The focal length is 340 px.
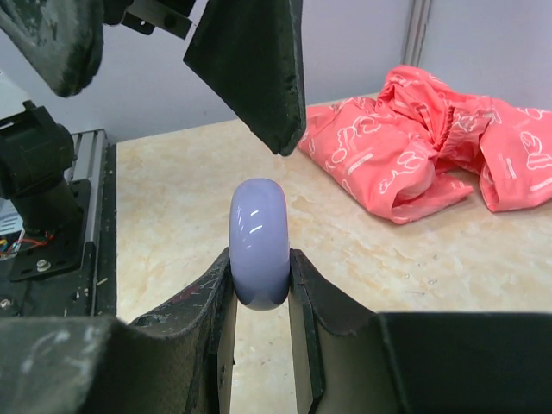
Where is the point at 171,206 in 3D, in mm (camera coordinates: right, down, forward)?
(-147, -5, 473)

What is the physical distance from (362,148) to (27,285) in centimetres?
42.6

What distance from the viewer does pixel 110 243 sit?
0.425 m

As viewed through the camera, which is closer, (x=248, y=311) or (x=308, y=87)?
(x=248, y=311)

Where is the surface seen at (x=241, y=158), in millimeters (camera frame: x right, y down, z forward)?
(-59, -87, 571)

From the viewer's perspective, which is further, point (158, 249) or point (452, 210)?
point (452, 210)

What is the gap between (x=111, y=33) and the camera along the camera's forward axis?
0.602 m

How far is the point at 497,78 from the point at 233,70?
722mm

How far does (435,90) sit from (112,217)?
0.511 metres

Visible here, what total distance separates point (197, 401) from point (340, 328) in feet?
0.105

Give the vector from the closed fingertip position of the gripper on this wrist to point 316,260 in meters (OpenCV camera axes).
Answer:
(0.050, 0.036, 0.230)

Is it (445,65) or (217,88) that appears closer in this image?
(217,88)

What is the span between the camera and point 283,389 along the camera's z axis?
0.269 m

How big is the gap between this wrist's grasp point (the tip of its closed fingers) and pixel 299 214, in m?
0.299

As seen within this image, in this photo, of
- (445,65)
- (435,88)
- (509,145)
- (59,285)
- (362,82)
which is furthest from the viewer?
(362,82)

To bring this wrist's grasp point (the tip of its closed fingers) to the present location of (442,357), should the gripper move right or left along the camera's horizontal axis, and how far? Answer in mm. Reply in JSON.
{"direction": "right", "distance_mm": 19}

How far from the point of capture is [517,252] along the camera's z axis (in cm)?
37.3

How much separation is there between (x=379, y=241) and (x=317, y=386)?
356 millimetres

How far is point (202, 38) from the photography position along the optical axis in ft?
0.448

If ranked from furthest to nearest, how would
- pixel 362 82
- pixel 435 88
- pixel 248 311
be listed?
1. pixel 362 82
2. pixel 435 88
3. pixel 248 311

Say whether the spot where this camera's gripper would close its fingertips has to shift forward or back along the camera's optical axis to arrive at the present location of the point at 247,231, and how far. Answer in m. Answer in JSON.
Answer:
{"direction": "back", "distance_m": 0.038}

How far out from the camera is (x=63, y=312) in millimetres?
336

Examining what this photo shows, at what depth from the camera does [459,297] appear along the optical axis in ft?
1.082

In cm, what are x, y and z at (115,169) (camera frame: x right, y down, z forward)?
(-27.6, -6.9, 57.8)

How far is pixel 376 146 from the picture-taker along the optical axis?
44.5 cm

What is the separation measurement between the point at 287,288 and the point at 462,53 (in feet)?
2.623

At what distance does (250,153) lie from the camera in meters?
0.583
